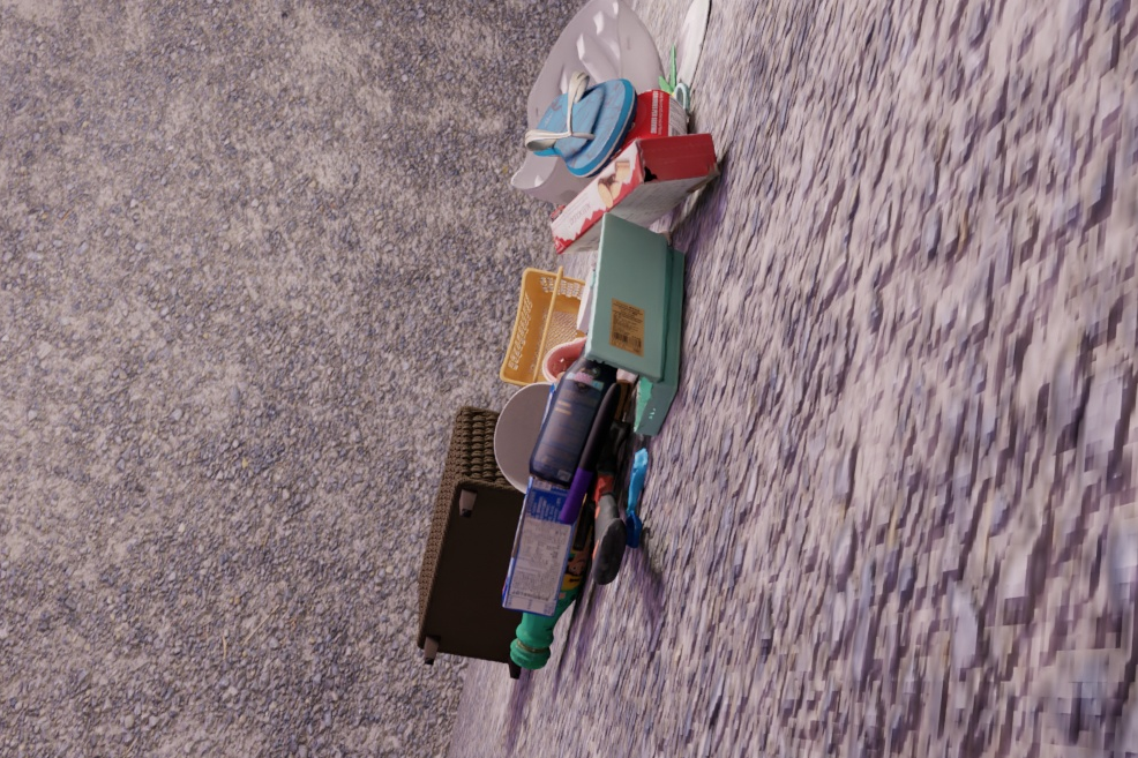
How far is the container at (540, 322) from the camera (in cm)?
164.0
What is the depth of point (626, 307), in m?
1.096
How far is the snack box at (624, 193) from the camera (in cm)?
101.5
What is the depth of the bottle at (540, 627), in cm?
114.3
